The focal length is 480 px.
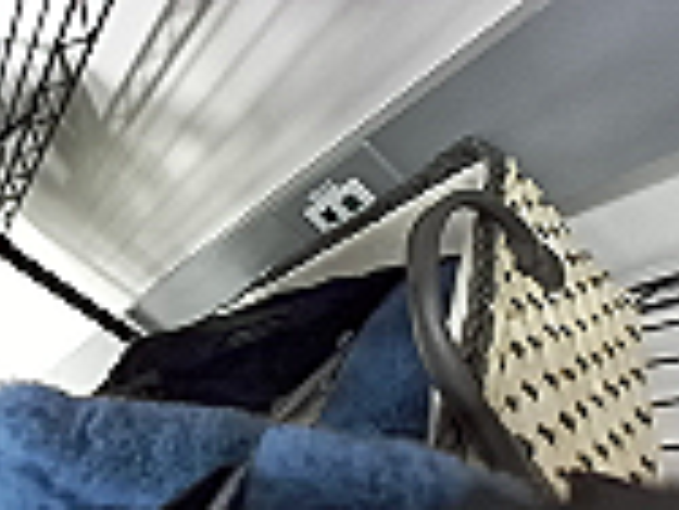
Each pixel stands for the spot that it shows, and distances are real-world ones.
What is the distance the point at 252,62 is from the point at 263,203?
153mm

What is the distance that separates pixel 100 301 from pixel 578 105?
79.5 centimetres

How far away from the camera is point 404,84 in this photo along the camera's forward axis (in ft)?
1.153

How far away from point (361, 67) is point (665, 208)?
253 mm

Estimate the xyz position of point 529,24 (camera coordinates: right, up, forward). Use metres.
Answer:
(0.100, 0.122, 0.253)

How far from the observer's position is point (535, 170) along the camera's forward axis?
1.026ft

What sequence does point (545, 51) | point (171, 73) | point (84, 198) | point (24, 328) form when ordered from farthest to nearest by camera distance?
point (24, 328), point (84, 198), point (171, 73), point (545, 51)

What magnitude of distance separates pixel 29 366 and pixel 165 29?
1143 millimetres

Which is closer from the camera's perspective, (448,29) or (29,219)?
(448,29)

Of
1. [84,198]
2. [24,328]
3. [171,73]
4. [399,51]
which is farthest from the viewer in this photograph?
[24,328]

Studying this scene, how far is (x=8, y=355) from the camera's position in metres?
1.203

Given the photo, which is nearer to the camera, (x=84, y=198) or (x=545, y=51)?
(x=545, y=51)

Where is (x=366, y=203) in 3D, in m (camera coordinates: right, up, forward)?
(0.022, 0.041, 0.383)

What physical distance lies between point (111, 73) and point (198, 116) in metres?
0.095

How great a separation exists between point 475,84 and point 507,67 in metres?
0.020

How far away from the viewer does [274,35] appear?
36.3 centimetres

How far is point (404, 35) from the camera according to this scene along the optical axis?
1.071 feet

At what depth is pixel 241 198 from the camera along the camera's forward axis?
1.675 ft

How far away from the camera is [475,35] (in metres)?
0.308

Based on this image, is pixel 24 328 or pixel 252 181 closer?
pixel 252 181

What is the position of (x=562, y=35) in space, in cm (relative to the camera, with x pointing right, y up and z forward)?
(11.6, 11.5, 25.0)

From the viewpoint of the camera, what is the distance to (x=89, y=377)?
1.053 meters

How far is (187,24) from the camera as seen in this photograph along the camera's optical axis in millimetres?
385
